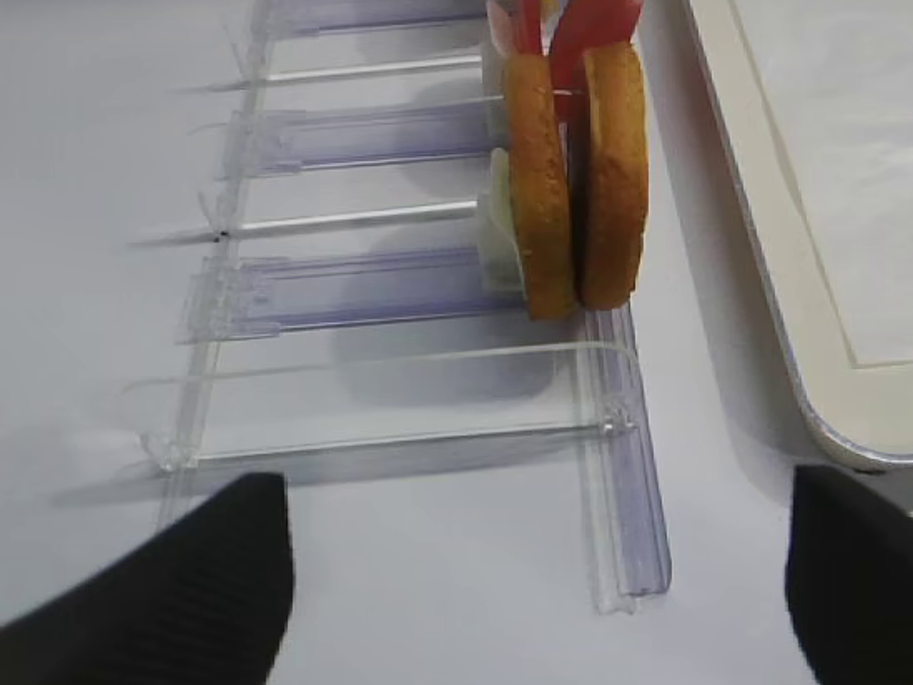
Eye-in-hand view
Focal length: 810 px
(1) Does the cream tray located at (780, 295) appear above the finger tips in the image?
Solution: Yes
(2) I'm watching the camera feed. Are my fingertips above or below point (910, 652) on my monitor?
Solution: Above
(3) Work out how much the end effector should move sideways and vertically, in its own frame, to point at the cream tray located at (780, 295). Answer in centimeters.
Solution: Right by 10.2 cm, down by 3.5 cm
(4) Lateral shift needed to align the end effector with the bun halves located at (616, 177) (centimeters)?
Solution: Right by 2.7 cm
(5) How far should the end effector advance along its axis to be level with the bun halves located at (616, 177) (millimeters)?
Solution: ~157 mm
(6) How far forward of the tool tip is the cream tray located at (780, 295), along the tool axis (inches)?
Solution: ~8.4 in
